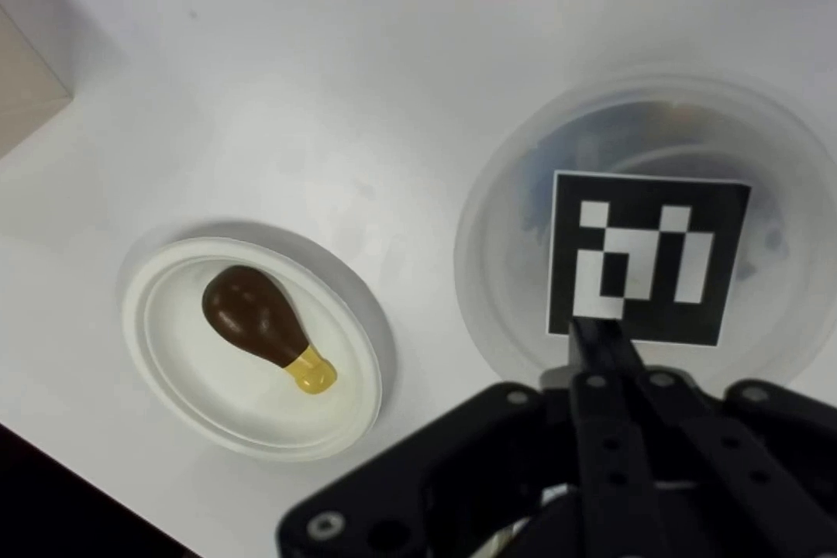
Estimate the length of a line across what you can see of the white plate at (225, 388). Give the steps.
Actual size ≈ 14.8 cm
Edges: (147, 260), (356, 439)
Size in pixels = √((356 - 147)² + (439 - 260)²) = 275 px
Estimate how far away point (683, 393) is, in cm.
12.3
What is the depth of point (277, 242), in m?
0.292
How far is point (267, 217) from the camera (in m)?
0.289
